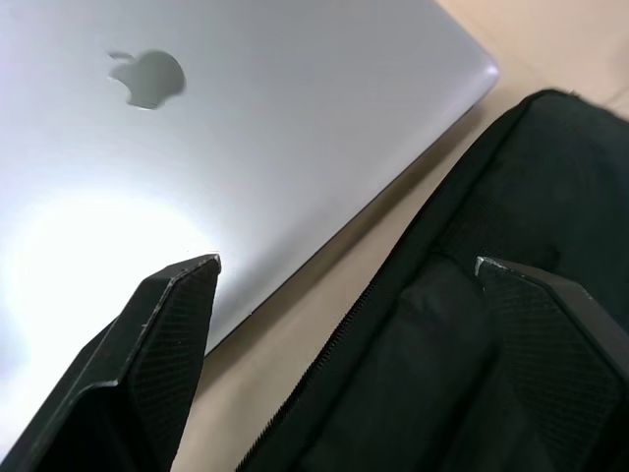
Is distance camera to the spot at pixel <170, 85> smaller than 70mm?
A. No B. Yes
A. No
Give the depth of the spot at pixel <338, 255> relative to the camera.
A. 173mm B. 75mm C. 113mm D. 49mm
A. 173mm
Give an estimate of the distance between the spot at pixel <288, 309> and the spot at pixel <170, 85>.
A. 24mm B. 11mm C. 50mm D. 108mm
D. 108mm
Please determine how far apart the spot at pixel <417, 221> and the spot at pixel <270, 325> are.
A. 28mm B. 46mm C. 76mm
C. 76mm
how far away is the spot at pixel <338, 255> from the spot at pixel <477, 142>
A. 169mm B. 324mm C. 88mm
C. 88mm
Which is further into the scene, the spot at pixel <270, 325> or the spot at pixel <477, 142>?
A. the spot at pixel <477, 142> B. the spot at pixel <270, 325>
A. the spot at pixel <477, 142>
